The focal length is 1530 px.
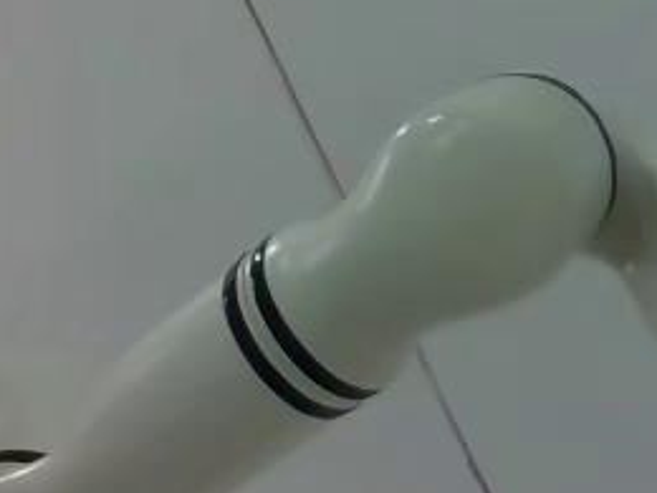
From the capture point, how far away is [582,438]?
0.906m

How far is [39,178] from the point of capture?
3.052 ft

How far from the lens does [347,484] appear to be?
0.906 metres

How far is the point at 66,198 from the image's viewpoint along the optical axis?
0.928 meters

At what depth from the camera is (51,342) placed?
920mm

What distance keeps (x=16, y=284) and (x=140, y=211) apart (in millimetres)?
83

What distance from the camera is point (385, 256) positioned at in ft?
1.563

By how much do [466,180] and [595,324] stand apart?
1.530 feet

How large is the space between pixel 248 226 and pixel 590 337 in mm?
216

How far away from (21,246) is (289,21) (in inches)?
8.21

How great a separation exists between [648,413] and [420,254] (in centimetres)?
47.3

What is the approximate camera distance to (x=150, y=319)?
0.918 meters

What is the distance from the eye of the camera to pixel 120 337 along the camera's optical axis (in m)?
0.916

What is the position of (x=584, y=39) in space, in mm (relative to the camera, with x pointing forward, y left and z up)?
(931, -158, 128)

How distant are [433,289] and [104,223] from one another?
0.480 metres

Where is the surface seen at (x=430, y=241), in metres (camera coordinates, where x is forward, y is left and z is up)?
(0.470, -0.031, 0.002)

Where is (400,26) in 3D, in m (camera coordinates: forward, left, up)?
(0.935, -0.044, 0.135)

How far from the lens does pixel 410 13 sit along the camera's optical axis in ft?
3.069
